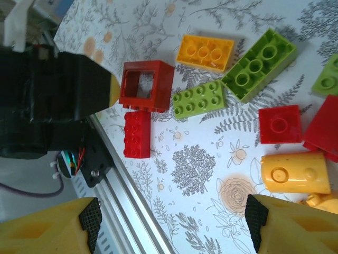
fingertip approach distance the yellow rounded brick seen at [293, 172] (millimeters) = 61
